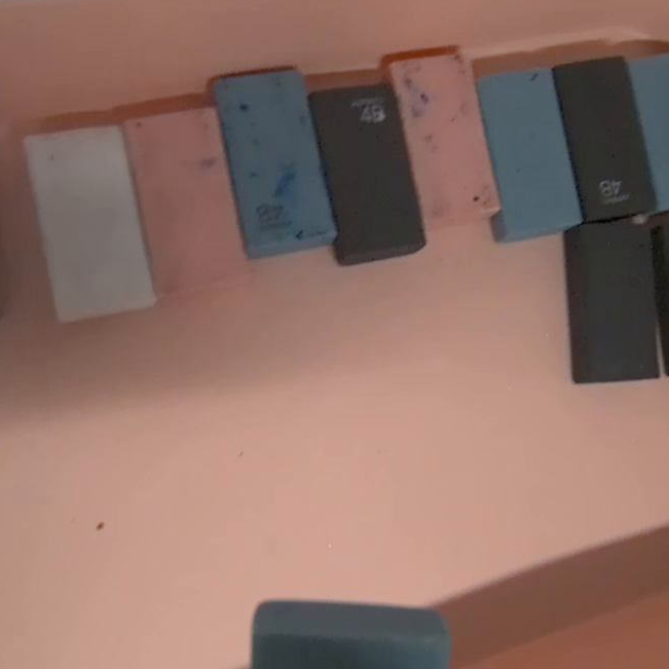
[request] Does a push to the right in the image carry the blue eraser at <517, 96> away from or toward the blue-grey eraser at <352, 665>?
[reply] away from
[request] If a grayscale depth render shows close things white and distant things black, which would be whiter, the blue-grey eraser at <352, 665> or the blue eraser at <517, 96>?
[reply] the blue-grey eraser
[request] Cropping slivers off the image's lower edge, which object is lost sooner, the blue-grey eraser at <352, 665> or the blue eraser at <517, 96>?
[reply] the blue-grey eraser
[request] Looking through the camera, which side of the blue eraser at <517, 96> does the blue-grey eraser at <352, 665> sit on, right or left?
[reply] left
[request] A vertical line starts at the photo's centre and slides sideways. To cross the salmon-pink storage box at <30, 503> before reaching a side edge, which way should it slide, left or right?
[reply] left
